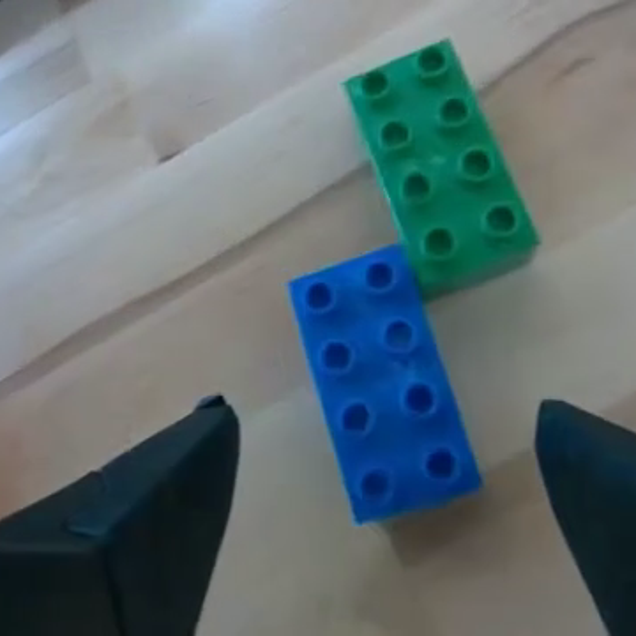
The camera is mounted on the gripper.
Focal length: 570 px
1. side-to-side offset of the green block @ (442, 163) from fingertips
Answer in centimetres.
Looks like 1.6 cm to the right.
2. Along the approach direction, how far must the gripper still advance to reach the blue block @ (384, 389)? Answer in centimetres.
Around 2.9 cm to go.
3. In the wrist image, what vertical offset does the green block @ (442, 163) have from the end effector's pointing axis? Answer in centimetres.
Jog 4.4 cm up.
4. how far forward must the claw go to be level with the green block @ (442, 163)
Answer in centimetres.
5.7 cm ahead.
